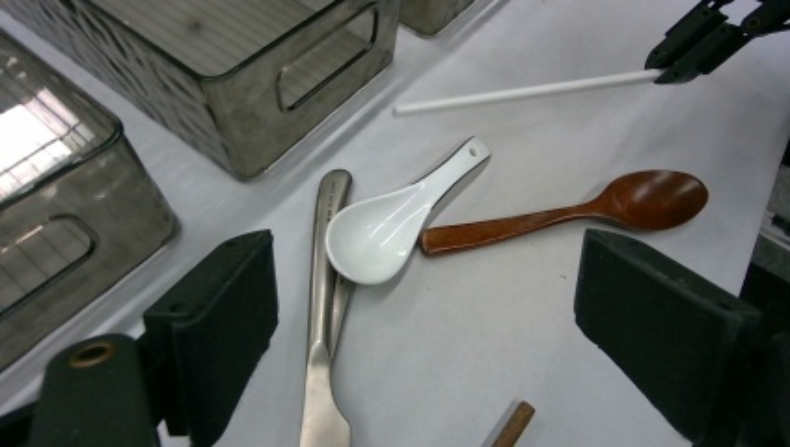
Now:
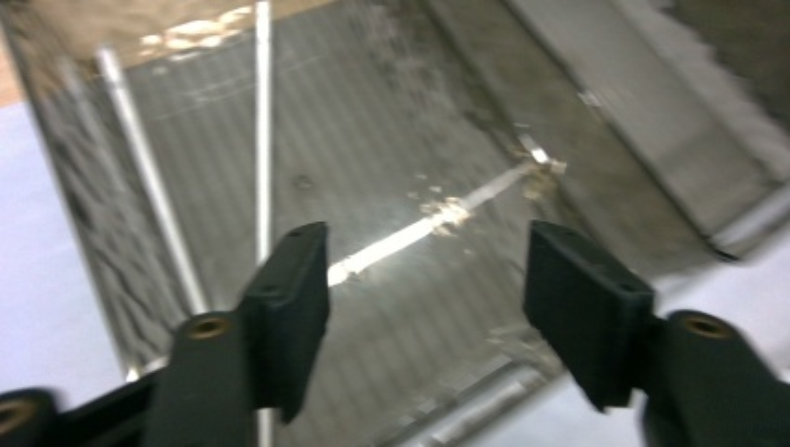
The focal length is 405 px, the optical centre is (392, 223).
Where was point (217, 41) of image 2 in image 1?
out of view
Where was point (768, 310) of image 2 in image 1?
[404, 152]
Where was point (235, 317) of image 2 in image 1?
on the gripper
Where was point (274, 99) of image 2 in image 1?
out of view
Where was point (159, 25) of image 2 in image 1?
out of view
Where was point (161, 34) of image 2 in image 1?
out of view
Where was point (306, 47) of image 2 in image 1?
out of view
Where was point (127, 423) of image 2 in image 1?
on the gripper
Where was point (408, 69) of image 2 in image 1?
out of view
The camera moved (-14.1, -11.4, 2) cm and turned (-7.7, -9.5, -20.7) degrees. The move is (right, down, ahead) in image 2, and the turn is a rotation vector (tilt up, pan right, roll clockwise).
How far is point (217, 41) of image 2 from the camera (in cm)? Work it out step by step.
Same point in image 1: out of view, so can't triangulate
Depth by eye ≈ 24.1 cm
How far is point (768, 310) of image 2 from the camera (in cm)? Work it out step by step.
Same point in image 1: (404, 152)
Lens distortion: small
With the camera's turn undone = (404, 152) rotated by (7.7, 9.5, 20.7) degrees = (508, 115)
Shift in x = 508 - 768 = -260 px
Pixels from centre = 508 - 392 = 116 px
Depth = (focal length × move right - pixels from centre × move ahead) / shift = (405 × (-14.1) - 116 × 2) / (-260) = (-5710.5 - 232) / (-260) = -5942.5 / (-260) = 22.9 cm
